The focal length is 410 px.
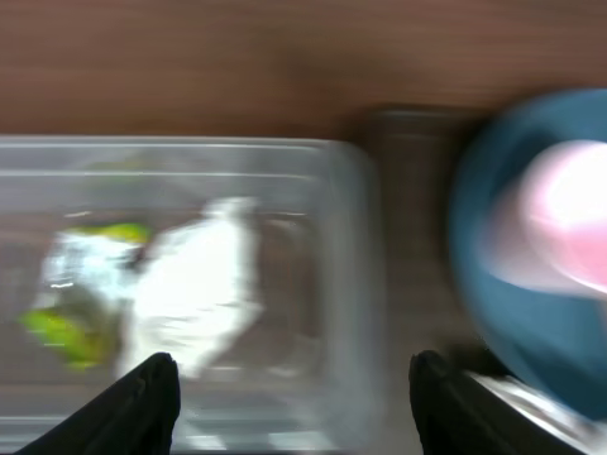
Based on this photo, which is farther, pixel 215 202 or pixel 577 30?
pixel 577 30

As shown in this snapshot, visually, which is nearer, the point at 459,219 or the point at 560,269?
the point at 560,269

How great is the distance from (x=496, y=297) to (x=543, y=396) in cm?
6.8

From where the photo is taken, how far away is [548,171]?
0.204 metres

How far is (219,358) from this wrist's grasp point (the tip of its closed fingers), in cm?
17.9

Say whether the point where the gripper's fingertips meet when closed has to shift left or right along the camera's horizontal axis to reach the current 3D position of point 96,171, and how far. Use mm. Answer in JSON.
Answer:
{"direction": "left", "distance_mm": 109}

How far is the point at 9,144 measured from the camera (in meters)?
0.186

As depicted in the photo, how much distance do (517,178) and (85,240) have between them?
286mm

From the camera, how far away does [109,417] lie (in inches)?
2.53

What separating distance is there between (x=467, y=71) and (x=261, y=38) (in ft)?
0.527

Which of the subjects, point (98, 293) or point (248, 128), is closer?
point (98, 293)

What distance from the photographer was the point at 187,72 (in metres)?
0.307

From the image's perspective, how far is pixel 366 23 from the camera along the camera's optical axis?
1.059 ft

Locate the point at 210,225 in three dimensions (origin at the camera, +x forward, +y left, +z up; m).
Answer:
(0.265, 0.060, 0.001)

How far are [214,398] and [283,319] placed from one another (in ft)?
0.215

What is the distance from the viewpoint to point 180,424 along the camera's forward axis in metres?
0.250

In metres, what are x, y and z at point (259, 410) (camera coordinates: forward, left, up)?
(0.255, 0.027, -0.114)

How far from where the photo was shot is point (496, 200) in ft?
0.884

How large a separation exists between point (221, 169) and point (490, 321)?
19.3 centimetres

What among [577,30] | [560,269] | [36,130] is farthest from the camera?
[577,30]

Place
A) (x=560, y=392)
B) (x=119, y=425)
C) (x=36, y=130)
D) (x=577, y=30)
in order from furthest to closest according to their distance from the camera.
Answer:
(x=577, y=30), (x=36, y=130), (x=560, y=392), (x=119, y=425)

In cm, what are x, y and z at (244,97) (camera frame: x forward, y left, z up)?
(30.4, 4.4, 9.6)

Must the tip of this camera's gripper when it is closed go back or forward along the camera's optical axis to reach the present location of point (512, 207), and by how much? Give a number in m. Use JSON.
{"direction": "forward", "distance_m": 0.123}

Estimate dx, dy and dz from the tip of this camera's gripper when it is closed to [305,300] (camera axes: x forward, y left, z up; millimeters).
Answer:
(175, -5, -14)

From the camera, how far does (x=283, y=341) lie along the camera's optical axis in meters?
0.264

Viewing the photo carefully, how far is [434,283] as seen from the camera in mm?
278

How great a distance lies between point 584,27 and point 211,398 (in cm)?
39.6
